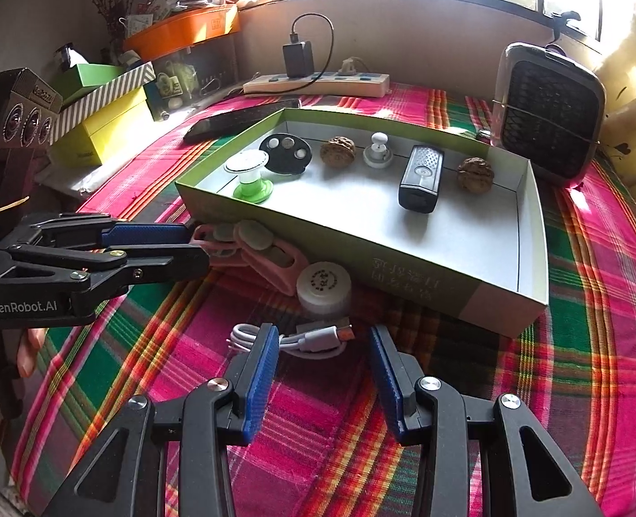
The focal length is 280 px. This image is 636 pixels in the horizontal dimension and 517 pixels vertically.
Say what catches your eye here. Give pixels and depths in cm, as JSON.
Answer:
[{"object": "green tray", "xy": [413, 270], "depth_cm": 12.2}, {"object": "pink clip", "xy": [248, 252], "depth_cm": 15.0}]

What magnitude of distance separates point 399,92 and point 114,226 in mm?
443

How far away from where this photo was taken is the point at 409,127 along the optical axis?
0.208m

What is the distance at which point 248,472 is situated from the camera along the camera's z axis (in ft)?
0.305

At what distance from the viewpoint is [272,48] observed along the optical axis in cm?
50.5

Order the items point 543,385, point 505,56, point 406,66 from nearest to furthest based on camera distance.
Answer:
1. point 543,385
2. point 505,56
3. point 406,66

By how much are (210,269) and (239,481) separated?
12.7 centimetres

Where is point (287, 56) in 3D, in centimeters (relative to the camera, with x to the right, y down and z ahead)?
(-5.2, -34.4, 38.0)

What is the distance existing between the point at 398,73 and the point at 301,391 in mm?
567

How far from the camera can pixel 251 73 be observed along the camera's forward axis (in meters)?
0.569

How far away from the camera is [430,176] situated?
0.176 metres

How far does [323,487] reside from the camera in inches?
3.43

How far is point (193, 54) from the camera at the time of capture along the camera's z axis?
421 millimetres

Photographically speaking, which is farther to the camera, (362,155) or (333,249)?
(362,155)

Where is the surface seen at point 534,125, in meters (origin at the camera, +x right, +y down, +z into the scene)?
(0.200, -0.124, 0.177)

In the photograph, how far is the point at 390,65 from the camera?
442 mm

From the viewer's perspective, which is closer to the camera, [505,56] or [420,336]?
[420,336]

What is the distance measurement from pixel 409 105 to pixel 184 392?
16.47 inches
